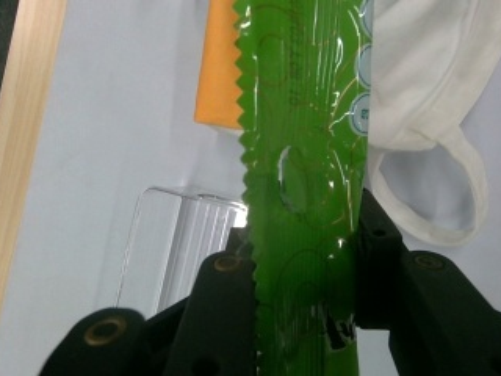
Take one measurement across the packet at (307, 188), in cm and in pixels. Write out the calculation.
Real size ≈ 2.7 cm
Edges: (246, 188), (360, 188)
Apparent size = 360 − 246 = 114 px
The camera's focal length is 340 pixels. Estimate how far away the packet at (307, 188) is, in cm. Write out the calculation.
Depth = focal length × real size / apparent size = 340 × 2.7 / 114 = 8.1 cm
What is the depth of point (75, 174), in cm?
34.1
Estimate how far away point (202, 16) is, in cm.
32.1
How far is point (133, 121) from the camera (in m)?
0.332
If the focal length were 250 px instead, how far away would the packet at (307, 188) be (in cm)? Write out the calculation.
Depth = focal length × real size / apparent size = 250 × 2.7 / 114 = 5.9 cm
